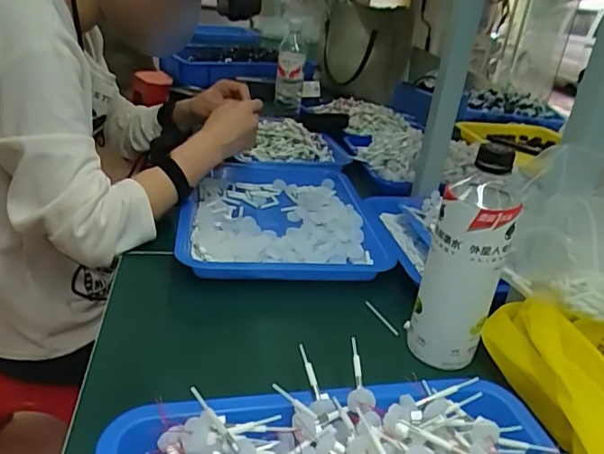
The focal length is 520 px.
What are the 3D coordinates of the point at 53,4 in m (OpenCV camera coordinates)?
(-0.287, -0.257, 0.596)

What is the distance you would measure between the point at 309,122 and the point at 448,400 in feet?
2.537

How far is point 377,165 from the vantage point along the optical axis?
2.971 ft

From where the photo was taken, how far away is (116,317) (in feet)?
1.886

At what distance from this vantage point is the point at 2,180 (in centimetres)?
66.1

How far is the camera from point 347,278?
0.612 metres

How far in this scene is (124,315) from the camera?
575 mm

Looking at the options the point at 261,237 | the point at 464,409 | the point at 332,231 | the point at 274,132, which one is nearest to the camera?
the point at 464,409

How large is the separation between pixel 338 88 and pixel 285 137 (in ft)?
2.090

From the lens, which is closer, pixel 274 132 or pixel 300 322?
pixel 300 322

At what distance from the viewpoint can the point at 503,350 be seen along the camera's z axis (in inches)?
18.81

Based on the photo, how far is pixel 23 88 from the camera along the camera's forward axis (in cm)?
56.4

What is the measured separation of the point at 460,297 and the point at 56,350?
60.8 centimetres

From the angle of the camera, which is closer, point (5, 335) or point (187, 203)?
point (187, 203)

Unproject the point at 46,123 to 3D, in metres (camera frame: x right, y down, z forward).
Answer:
(-0.284, -0.115, 0.574)

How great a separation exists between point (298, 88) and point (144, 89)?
4.586 feet

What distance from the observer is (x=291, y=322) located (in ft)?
1.867

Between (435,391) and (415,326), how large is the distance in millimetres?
94

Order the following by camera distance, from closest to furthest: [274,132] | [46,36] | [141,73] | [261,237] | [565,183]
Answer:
[565,183], [46,36], [261,237], [274,132], [141,73]

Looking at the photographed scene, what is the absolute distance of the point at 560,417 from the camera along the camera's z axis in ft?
1.410

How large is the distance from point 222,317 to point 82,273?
34.2cm

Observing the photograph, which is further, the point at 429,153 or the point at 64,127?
the point at 429,153

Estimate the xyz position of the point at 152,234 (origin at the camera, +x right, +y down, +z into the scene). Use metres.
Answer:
(-0.182, 0.009, 0.627)
